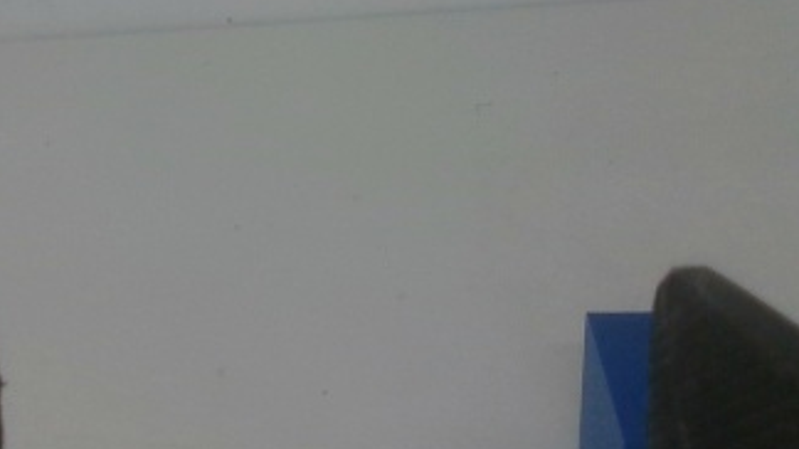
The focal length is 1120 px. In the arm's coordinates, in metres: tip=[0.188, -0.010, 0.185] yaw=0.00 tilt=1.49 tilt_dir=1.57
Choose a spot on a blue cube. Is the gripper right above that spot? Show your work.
Blue cube: pixel (620, 418)
Where the gripper would land: below the image
Error right in the image ~ 0.074 m
Error up in the image ~ 0.127 m
Image right, in the arm's axes = (cos(yaw), sin(yaw)) = (cos(0.00), sin(0.00)) = (1.000, 0.000)
Image up, in the arm's axes = (-sin(yaw), cos(yaw)) = (0.000, 1.000)
Move = error right * image right + error up * image up = 0.074 * (1.000, 0.000) + 0.127 * (0.000, 1.000) = (0.074, 0.127) m
New position = tip + move = (0.188, -0.010) + (0.074, 0.127) = (0.262, 0.117) m
Length of the move = sqrt(0.074**2 + 0.127**2) = 0.147 m
Lined up (within 0.02 m)? 0.147 >= 0.02, so no
